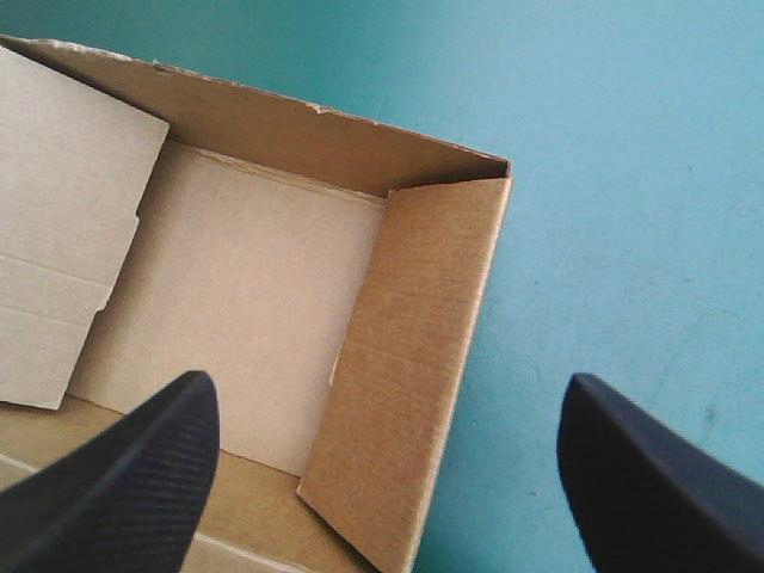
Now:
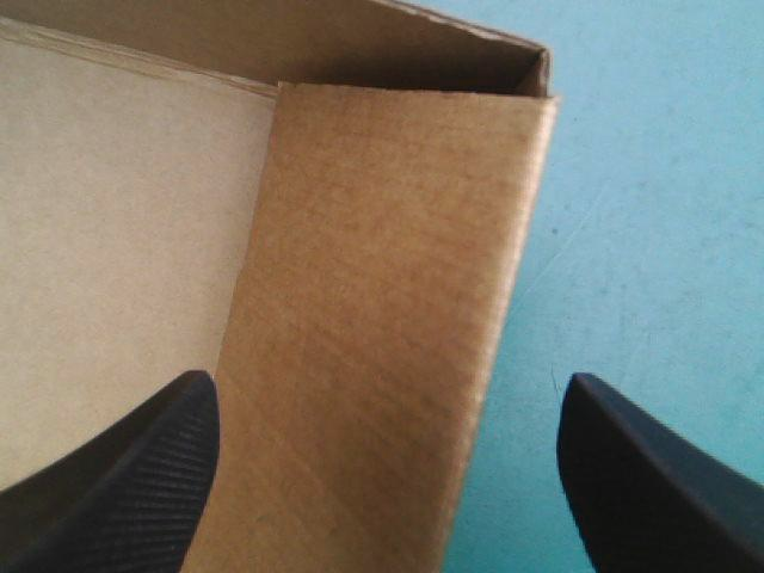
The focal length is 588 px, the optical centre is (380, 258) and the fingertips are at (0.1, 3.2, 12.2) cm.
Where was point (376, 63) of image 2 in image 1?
[438, 175]
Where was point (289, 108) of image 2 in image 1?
[391, 206]
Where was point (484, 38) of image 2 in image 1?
[483, 158]
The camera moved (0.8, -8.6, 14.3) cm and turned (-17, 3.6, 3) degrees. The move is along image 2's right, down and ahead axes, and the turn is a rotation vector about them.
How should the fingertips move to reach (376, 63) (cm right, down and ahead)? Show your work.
In image 1: (438, 175)
Lens distortion: small
Corrected for the turn = (438, 175) rotated by (17, -3.6, -3) degrees = (395, -18)
Shift in y = -18 − 63 = -81 px
Pixels from centre = -18 − 258 = -276 px
Depth = (focal length × move down − pixels from centre × move ahead) / shift = (588 × (-8.6) − (-276) × 14.3) / (-81) = (-5056.8 − (-3946.8)) / (-81) = -1110 / (-81) = 13.7 cm
Right of the camera = (x − centre x) × depth / focal length = (376 − 380) × 13.7 / 588 = -0.1 cm
Down from the camera = (y − centre y) × depth / focal length = (63 − 258) × 13.7 / 588 = -4.5 cm
Offset = (right, down, depth) − fingertips = (-0.1, -4.5, 13.7) − (0.1, 3.2, 12.2) = (-0.2, -7.7, 1.5) cm
Between the fingers? no
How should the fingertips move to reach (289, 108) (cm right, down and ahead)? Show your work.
In image 1: (391, 206)
Lens distortion: small
Corrected for the turn = (391, 206) rotated by (17, -3.6, -3) degrees = (345, 20)
Shift in y = 20 − 108 = -88 px
Pixels from centre = 20 − 258 = -238 px
Depth = (focal length × move down − pixels from centre × move ahead) / shift = (588 × (-8.6) − (-238) × 14.3) / (-88) = (-5056.8 − (-3403.4)) / (-88) = -1653.4 / (-88) = 18.8 cm
Right of the camera = (x − centre x) × depth / focal length = (289 − 380) × 18.8 / 588 = -2.9 cm
Down from the camera = (y − centre y) × depth / focal length = (108 − 258) × 18.8 / 588 = -4.8 cm
Offset = (right, down, depth) − fingertips = (-2.9, -4.8, 18.8) − (0.1, 3.2, 12.2) = (-3.0, -8.0, 6.6) cm
Between the fingers? no
